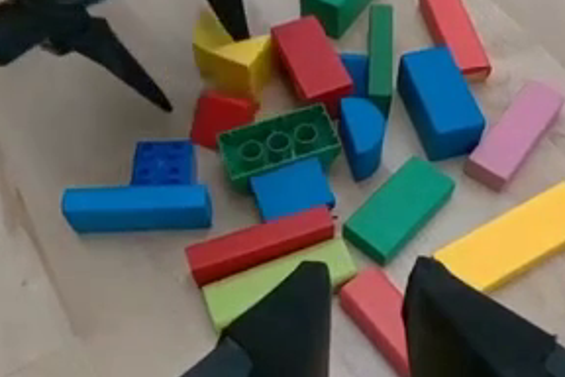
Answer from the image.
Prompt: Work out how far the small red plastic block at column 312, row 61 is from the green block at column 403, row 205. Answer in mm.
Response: The small red plastic block at column 312, row 61 and the green block at column 403, row 205 sit about 102 mm from each other.

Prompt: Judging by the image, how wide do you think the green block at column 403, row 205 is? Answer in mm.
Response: Edge to edge, the green block at column 403, row 205 spans 30 mm.

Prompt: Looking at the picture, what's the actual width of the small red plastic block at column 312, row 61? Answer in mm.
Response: The width across the small red plastic block at column 312, row 61 works out to 31 mm.

